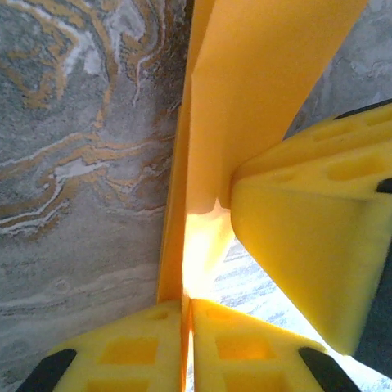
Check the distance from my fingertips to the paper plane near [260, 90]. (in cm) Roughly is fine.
Approximately 7 cm
